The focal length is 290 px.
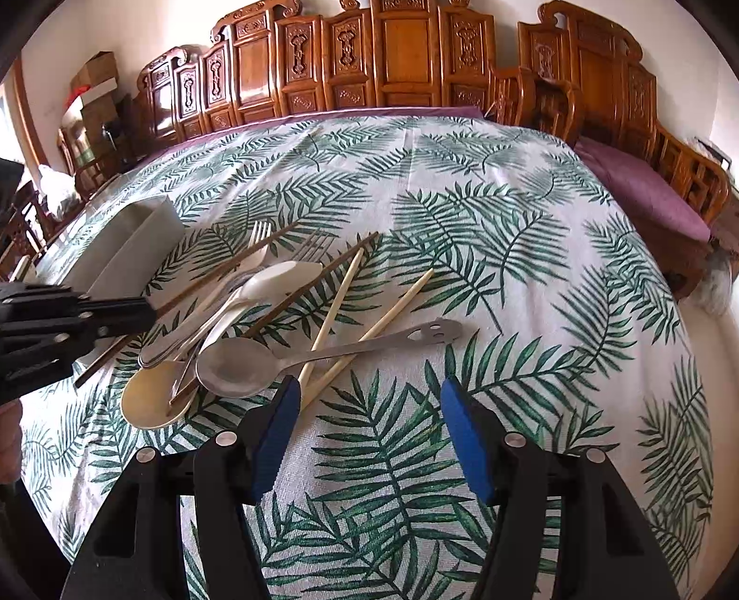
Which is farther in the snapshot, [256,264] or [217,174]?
[217,174]

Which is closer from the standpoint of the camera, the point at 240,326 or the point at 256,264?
the point at 240,326

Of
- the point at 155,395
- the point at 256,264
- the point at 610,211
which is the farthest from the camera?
the point at 610,211

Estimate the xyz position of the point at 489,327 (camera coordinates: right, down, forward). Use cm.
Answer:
(7.8, 1.7, 17.9)

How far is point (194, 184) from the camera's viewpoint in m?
0.405

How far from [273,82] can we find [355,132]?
39.05 inches

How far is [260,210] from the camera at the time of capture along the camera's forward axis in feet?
0.994

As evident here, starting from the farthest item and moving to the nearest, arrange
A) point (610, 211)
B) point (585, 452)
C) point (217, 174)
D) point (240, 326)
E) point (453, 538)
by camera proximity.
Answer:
point (217, 174) > point (610, 211) > point (240, 326) > point (453, 538) > point (585, 452)

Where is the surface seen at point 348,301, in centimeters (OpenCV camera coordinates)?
(-1.4, 0.1, 20.4)

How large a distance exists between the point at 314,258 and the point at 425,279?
9.4 cm

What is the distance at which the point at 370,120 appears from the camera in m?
0.490

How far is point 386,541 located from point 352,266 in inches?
7.29

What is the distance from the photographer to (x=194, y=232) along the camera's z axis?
29.5 cm

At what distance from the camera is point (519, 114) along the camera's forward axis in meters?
0.500

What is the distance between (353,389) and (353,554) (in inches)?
3.68

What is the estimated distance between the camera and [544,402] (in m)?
0.140

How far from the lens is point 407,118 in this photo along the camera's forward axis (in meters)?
0.488

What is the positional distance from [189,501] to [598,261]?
1.217ft

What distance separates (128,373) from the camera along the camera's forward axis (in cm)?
17.6

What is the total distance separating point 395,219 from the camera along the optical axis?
0.262 meters

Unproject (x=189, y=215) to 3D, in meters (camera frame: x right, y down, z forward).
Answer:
(-0.242, -0.117, 0.328)

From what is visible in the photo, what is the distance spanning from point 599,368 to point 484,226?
0.160 metres
